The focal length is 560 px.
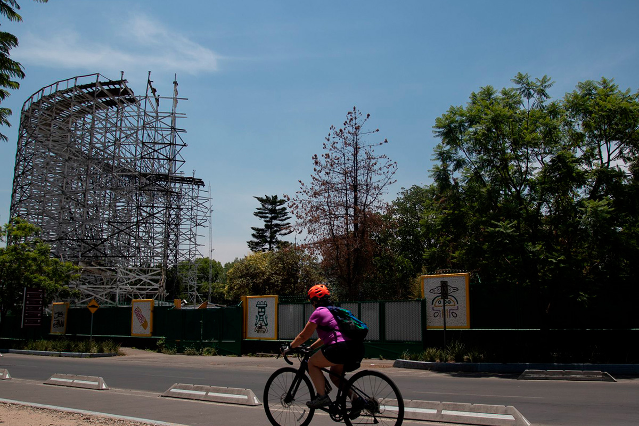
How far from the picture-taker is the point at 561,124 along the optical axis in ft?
60.6

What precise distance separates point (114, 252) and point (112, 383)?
36218 millimetres

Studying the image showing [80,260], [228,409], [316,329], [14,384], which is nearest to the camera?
[316,329]

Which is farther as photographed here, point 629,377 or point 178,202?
point 178,202

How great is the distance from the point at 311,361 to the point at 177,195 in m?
48.1

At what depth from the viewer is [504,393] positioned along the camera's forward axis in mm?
10898

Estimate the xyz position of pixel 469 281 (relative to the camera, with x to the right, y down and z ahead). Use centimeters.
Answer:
(549, 250, 2036)

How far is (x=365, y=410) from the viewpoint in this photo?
599 centimetres

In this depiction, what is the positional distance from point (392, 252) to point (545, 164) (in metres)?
35.3

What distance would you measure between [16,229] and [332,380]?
3288cm

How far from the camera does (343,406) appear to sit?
6.05m

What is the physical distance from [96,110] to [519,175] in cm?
3883

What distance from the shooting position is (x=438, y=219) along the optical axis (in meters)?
19.1

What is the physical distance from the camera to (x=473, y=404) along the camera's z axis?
23.5ft

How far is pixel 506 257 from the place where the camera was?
18.2 meters

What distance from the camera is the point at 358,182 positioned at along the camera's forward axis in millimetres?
32469

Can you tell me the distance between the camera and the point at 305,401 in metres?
6.37

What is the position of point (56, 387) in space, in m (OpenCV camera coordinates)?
(-5.50, 3.66, 11.69)

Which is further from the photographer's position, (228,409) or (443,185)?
(443,185)

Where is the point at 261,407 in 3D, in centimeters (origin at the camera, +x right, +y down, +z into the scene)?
(-92, 307, 883)

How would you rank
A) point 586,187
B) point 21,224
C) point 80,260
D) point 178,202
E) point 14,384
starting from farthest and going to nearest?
1. point 178,202
2. point 80,260
3. point 21,224
4. point 586,187
5. point 14,384

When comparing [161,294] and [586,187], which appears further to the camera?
[161,294]

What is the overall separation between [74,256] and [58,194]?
197 inches
